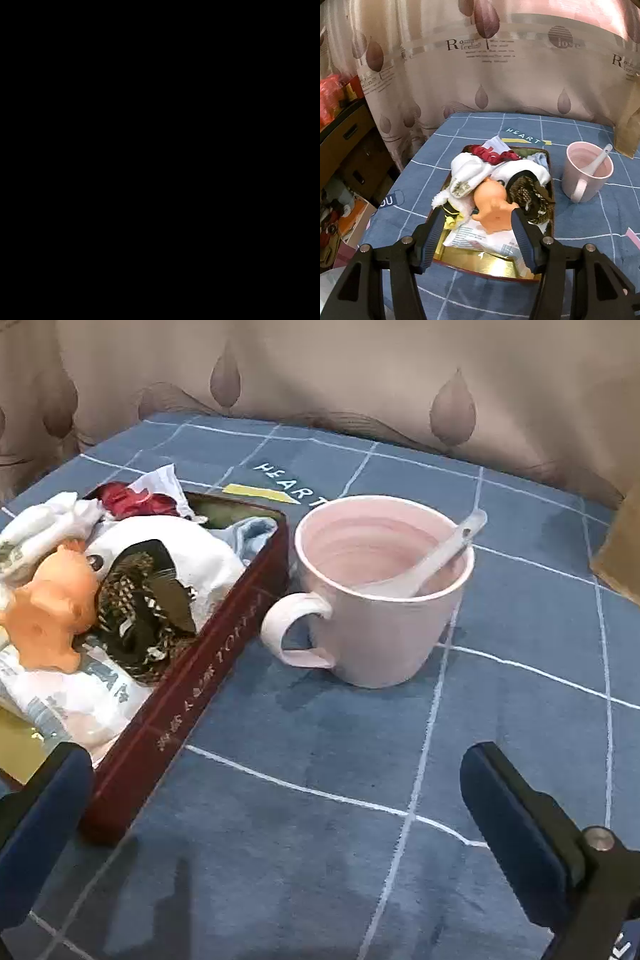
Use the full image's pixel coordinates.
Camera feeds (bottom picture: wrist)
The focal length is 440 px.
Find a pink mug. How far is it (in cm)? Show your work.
Location: (378, 619)
Endpoints: (295, 560), (457, 610)
Apparent span = √((457 − 295)² + (610 − 560)²) = 170 px
Real span ≈ 8.5 cm
Depth = focal length × real span / apparent span = 440 × 8.5 / 170 = 22.0 cm
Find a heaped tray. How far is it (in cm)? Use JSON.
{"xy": [193, 675], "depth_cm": 21.8}
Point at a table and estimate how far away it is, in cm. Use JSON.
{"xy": [349, 848], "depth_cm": 18.1}
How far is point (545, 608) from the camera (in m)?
0.289
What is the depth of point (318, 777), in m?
0.211
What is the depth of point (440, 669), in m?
0.256
